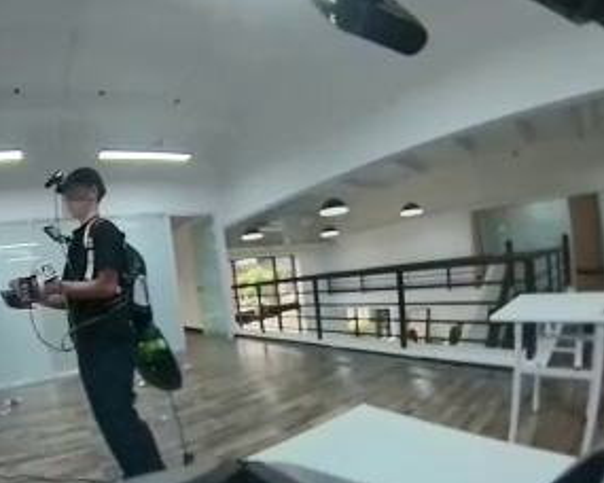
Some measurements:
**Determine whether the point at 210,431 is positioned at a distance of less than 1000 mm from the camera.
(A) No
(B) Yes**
(A)

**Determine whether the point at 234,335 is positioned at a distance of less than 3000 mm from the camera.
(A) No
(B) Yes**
(A)

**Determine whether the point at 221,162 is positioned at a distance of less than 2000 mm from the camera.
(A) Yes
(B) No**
(B)

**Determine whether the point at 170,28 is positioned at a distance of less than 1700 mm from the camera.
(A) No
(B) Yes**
(A)

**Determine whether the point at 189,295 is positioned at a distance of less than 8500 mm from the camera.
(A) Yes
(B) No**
(A)

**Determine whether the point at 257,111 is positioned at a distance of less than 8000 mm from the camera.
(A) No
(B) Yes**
(B)

